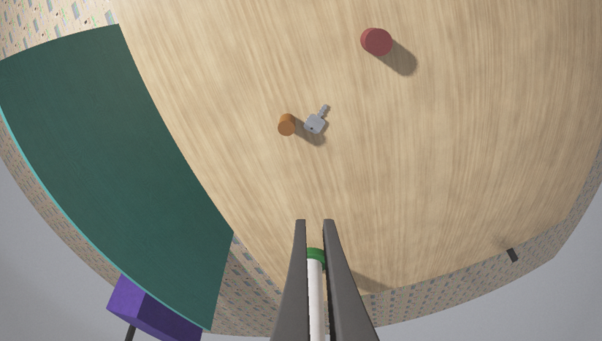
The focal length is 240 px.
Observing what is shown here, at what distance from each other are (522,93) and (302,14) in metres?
0.399

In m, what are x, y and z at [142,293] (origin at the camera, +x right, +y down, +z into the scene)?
(-0.848, 0.666, 0.943)

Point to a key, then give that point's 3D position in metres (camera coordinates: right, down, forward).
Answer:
[315,120], at (0.021, -0.069, 0.322)

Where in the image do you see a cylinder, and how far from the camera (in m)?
[286,125], 0.304 m

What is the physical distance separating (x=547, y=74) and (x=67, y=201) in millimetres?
1018

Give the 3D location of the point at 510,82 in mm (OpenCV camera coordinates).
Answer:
(352, -146, 265)

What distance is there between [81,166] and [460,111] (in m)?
0.787

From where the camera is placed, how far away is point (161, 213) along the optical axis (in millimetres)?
648

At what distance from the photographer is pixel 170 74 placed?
0.282 metres

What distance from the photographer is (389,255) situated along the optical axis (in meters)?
0.525

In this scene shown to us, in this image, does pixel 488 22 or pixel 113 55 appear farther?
pixel 113 55

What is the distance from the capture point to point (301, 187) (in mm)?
399

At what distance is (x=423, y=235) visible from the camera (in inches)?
19.00

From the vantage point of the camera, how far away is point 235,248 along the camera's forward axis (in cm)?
195.2

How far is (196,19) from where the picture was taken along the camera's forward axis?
239mm

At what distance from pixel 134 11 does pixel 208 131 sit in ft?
0.731

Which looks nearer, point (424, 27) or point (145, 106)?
point (424, 27)

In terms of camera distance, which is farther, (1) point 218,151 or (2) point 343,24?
(1) point 218,151

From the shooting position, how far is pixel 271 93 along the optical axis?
304 mm
